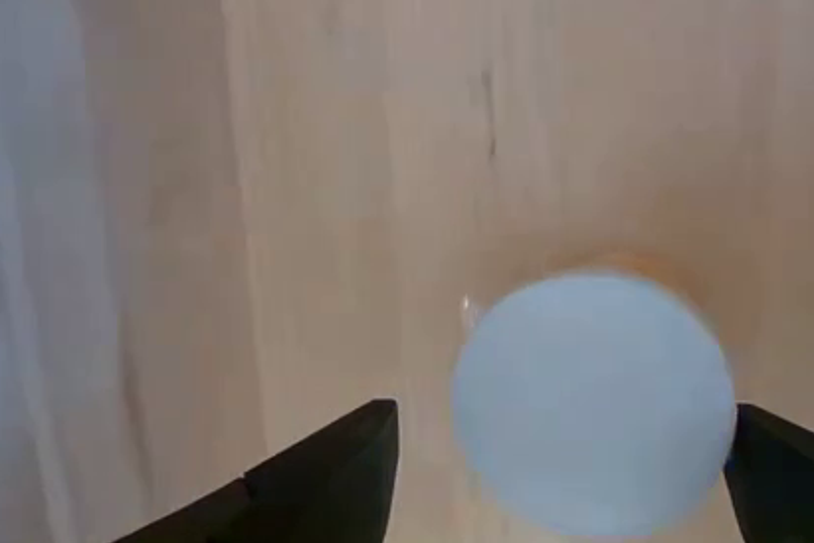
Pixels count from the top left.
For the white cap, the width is 4 centimeters.
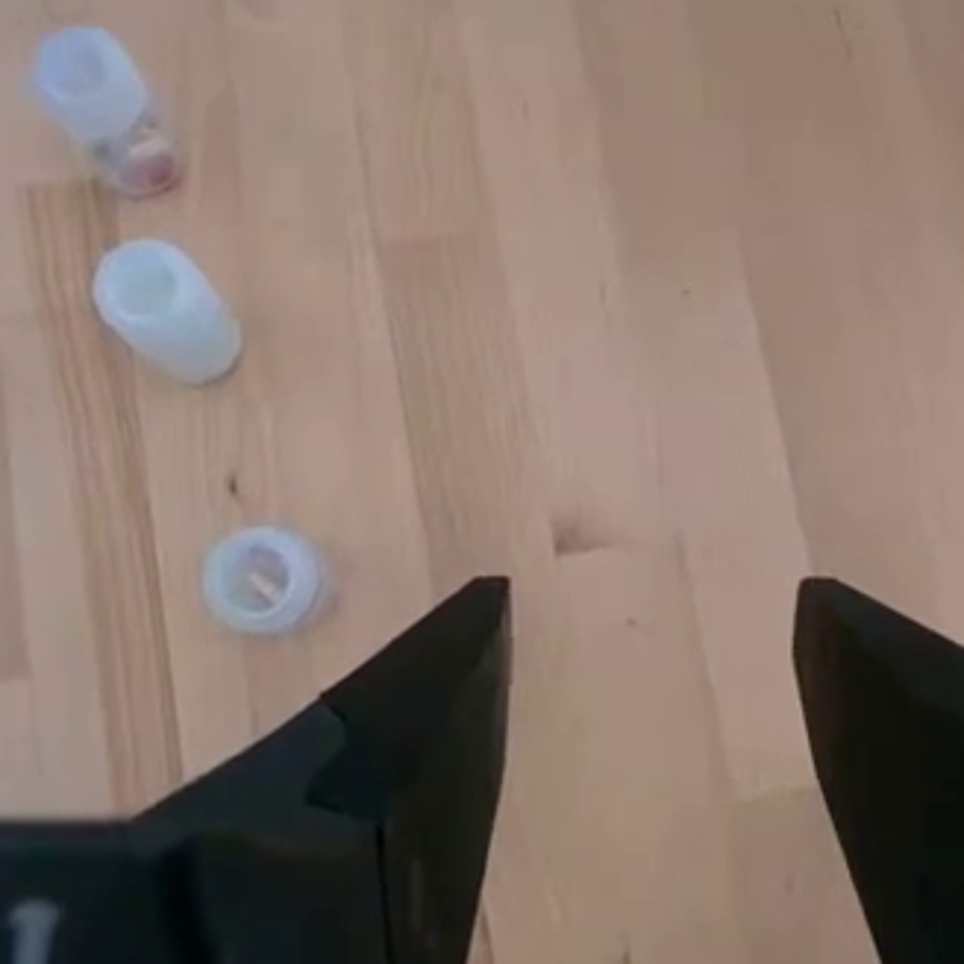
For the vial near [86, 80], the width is 3 centimeters.
